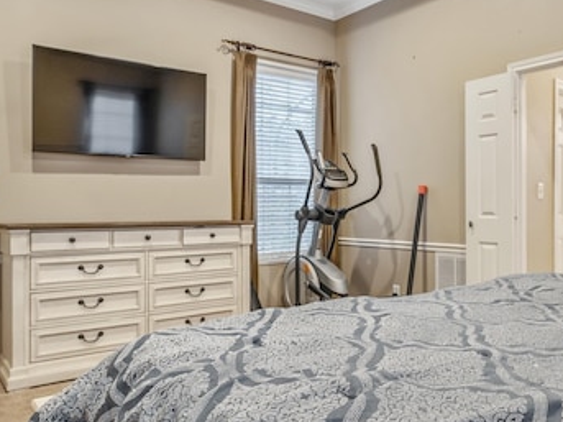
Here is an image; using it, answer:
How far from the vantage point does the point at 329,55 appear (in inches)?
201

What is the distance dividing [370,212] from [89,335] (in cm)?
257

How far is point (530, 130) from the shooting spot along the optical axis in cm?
423

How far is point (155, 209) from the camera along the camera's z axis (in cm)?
420

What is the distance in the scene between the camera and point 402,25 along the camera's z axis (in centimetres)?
441

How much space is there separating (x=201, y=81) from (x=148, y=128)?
60 cm

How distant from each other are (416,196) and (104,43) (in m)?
2.74

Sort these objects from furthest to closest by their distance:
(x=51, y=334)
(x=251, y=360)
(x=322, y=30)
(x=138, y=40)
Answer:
(x=322, y=30) → (x=138, y=40) → (x=51, y=334) → (x=251, y=360)

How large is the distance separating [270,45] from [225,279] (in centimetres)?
220

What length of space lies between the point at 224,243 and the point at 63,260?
108 cm

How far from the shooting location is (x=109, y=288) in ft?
11.5

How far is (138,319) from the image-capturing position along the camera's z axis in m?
3.61

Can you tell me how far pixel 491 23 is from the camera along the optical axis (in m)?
3.67

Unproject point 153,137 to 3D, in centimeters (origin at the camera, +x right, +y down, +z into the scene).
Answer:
(-96, -57, 410)

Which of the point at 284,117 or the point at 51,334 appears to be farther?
the point at 284,117

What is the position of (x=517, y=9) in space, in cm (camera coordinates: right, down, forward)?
(173, -148, 349)

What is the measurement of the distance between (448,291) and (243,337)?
92cm

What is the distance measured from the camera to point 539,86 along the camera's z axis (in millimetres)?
4344

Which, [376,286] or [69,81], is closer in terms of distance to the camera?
[69,81]

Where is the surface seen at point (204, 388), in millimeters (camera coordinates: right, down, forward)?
(-134, 323, 953)

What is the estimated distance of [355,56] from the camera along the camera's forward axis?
492cm

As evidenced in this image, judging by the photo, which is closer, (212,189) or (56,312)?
(56,312)

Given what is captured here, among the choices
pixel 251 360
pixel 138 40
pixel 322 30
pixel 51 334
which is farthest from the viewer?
pixel 322 30
